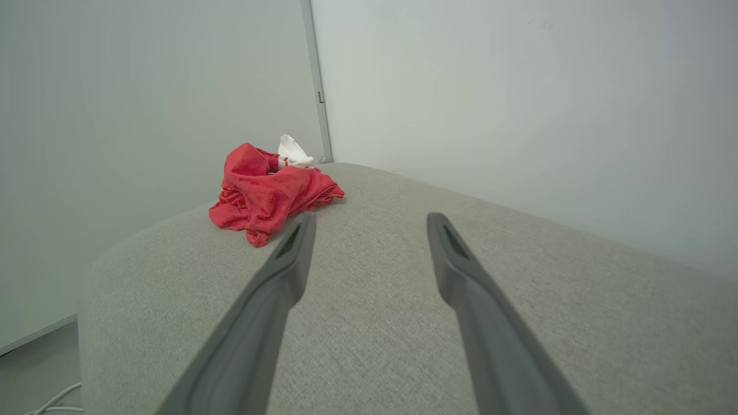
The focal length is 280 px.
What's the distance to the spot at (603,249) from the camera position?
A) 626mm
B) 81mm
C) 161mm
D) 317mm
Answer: D) 317mm
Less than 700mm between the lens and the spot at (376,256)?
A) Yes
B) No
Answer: A) Yes
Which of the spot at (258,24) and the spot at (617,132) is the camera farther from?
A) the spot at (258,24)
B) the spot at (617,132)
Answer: A) the spot at (258,24)
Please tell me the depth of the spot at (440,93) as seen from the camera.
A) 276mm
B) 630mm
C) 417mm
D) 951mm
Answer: B) 630mm
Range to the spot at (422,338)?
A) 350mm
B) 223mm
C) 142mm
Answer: B) 223mm
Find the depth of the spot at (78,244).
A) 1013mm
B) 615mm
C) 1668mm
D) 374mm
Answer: B) 615mm
